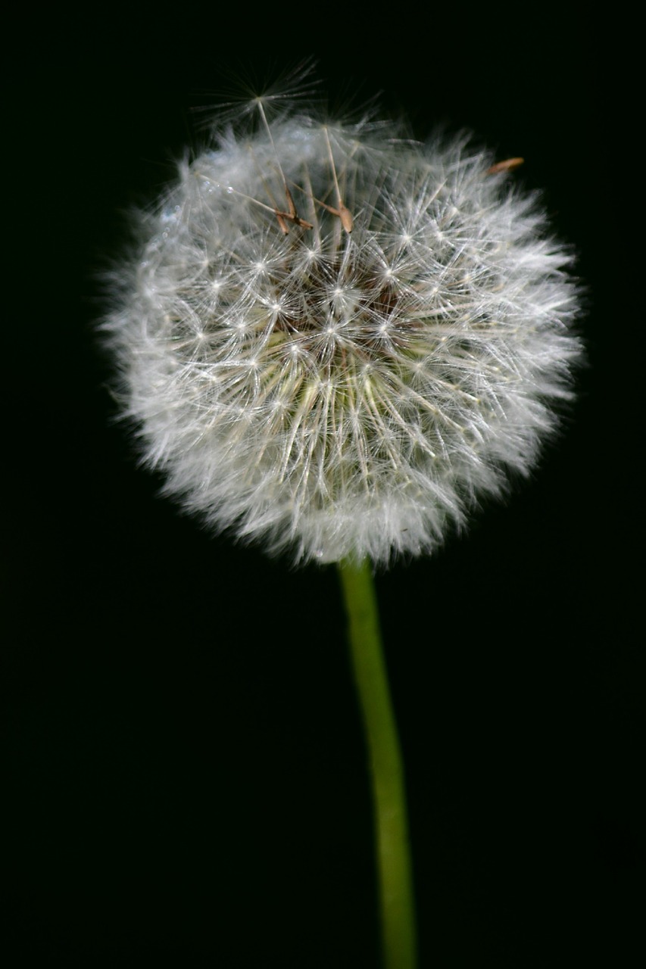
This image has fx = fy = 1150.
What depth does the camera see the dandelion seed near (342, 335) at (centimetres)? Depth: 10 cm.
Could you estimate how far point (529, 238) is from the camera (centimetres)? Its depth is about 11 cm.
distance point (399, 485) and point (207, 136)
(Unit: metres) My estimate is 0.04 m.
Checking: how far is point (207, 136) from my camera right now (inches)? Depth: 5 in.
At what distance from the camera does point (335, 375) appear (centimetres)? I'd estimate 10 cm.
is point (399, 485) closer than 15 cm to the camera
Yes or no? yes
